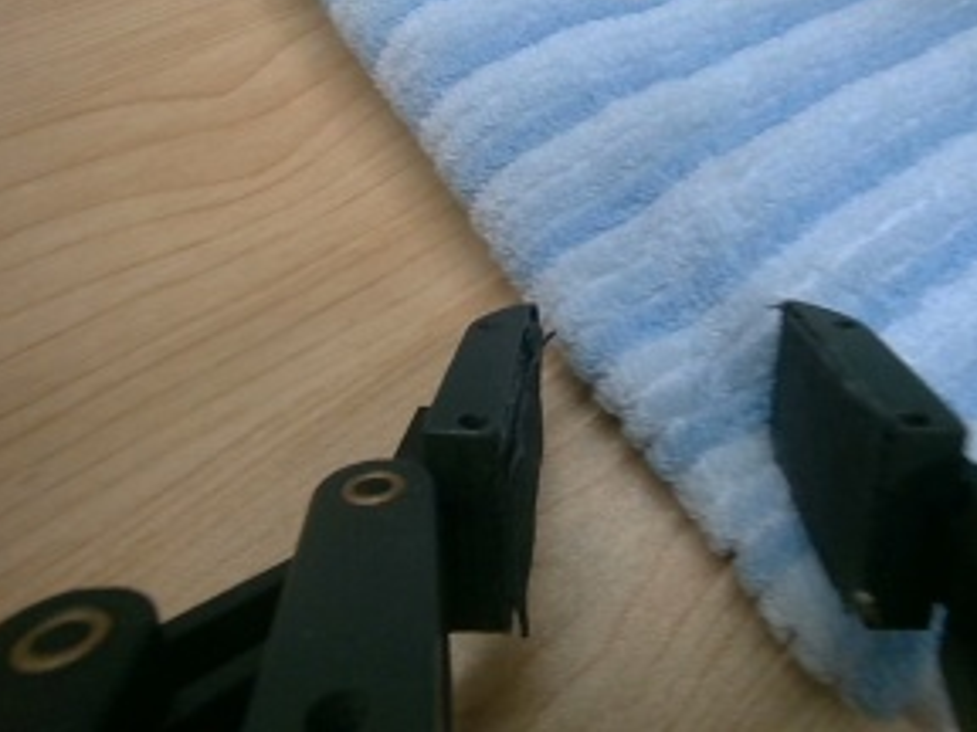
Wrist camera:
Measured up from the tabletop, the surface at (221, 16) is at 0 in.
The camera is 4 in above the tabletop.
